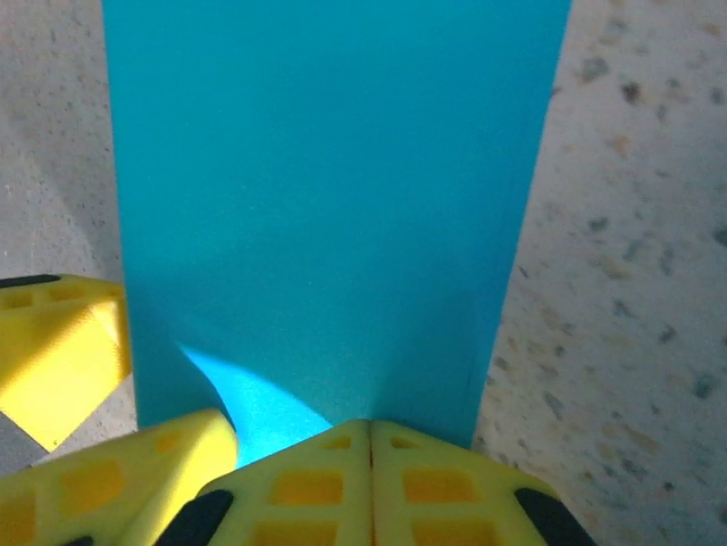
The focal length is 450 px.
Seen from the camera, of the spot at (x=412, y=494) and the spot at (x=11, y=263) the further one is the spot at (x=11, y=263).
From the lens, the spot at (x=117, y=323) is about 142 mm away.
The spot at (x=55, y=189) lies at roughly 213 mm from the camera.
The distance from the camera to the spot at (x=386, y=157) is 78 mm.
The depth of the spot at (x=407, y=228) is 78 mm.
